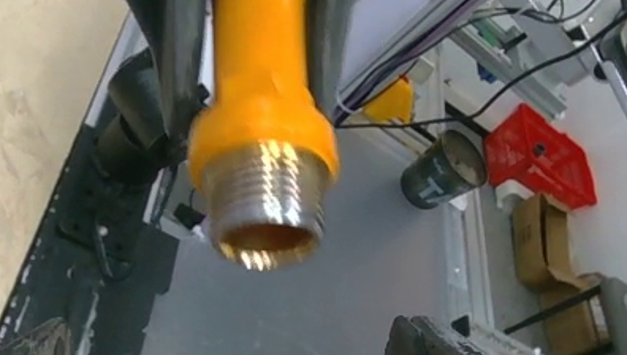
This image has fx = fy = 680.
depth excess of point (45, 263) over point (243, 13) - 40.5 cm
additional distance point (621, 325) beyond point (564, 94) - 86.7 cm
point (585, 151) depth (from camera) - 329.9 cm
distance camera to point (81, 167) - 60.7 cm
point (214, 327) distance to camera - 61.1 cm
